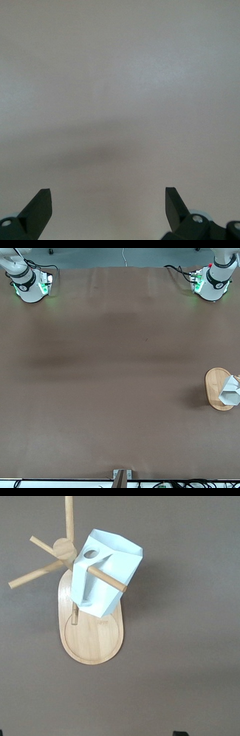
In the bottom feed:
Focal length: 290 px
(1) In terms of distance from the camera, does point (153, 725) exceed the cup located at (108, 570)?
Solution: Yes
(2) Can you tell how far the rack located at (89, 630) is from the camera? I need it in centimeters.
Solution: Approximately 61.5 centimeters
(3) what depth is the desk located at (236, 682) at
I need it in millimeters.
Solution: Approximately 633 millimeters
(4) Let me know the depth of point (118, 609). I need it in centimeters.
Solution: Approximately 61.3 centimeters
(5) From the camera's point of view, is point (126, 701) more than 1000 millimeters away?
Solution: No
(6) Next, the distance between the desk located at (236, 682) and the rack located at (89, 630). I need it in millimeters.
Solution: Approximately 344 millimeters
